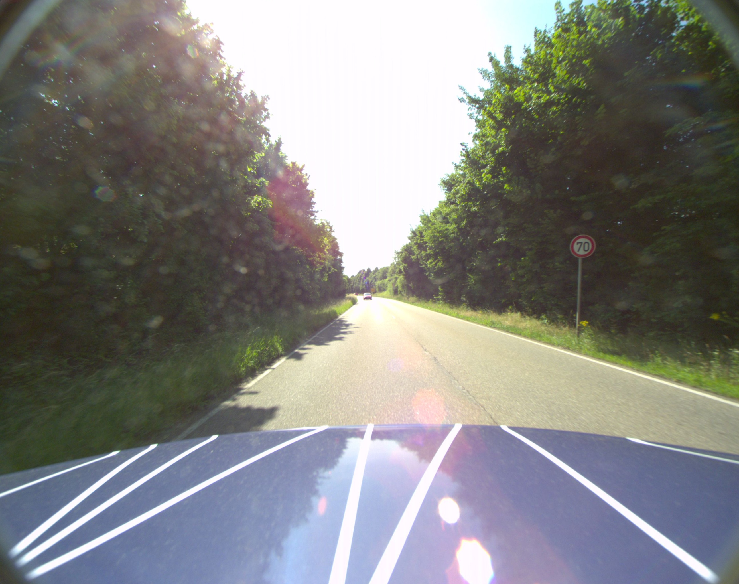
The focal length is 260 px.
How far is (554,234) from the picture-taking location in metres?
8.10

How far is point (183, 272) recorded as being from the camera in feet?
27.0

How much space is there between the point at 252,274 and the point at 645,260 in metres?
14.8

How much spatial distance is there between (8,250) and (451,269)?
68.8 ft

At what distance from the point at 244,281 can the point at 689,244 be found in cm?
1458

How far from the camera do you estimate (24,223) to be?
393 centimetres

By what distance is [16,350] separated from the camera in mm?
4777

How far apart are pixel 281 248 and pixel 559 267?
1267cm

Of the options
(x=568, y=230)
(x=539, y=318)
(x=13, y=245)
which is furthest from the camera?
(x=539, y=318)

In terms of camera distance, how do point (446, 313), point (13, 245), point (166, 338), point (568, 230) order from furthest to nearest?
1. point (446, 313)
2. point (568, 230)
3. point (166, 338)
4. point (13, 245)

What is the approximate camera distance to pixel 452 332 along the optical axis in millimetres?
10145

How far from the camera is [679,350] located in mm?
5690

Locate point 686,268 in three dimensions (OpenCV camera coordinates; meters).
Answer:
(7.29, -0.62, 5.99)

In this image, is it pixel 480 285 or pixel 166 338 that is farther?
pixel 480 285

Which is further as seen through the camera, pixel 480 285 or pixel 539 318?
pixel 480 285

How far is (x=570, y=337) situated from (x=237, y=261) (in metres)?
13.0

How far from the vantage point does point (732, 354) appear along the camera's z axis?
5051mm

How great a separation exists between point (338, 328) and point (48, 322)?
8.72 m

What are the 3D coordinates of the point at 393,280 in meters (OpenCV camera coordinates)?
(5.54, -3.46, 62.93)

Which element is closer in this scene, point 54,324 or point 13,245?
point 13,245

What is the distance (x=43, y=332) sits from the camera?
515 centimetres

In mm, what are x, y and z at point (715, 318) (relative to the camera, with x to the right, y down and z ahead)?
(7372, 511, 5559)

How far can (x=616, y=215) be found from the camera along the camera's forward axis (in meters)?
6.87
